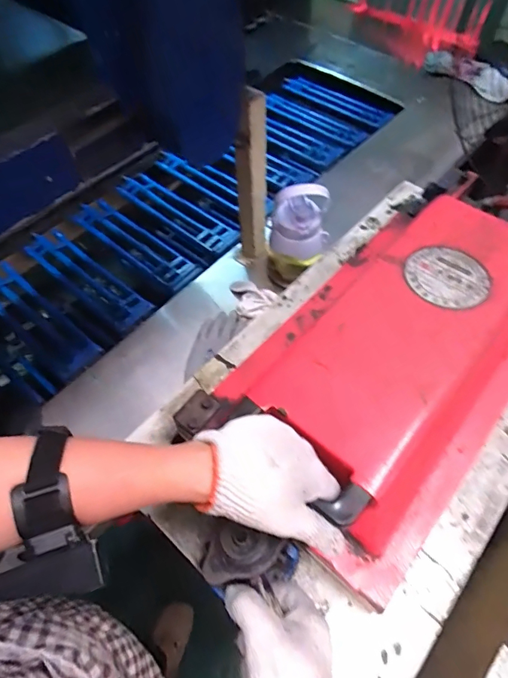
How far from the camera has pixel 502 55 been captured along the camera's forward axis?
135.6 centimetres

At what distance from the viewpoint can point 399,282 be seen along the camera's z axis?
19.34 inches

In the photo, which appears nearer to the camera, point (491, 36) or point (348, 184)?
point (348, 184)

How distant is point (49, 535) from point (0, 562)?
17.25 inches

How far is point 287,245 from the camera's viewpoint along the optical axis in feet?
2.508

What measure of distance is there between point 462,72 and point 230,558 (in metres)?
1.511

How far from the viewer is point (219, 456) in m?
0.333

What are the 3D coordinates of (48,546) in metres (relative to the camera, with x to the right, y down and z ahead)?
(-0.143, 0.144, 0.288)

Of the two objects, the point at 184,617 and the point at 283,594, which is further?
the point at 184,617

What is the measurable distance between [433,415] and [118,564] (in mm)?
943

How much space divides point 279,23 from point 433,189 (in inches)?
46.43

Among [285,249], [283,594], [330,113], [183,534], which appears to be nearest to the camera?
[283,594]

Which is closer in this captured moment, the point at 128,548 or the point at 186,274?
the point at 186,274

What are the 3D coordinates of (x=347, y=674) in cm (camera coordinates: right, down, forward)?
(9.1, 32.4, 40.1)

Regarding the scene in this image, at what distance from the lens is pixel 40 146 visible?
0.462 meters

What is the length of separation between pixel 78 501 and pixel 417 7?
1.902 meters

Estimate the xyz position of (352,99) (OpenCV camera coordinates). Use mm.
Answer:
(307, -746, 1288)

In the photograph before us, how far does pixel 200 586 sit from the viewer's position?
1.125m

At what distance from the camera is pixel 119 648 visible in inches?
18.08

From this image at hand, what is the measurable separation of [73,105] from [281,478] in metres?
0.486

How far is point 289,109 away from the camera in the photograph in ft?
3.956

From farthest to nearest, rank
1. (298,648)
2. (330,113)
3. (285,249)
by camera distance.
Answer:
1. (330,113)
2. (285,249)
3. (298,648)

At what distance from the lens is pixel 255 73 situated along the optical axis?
1.305 m
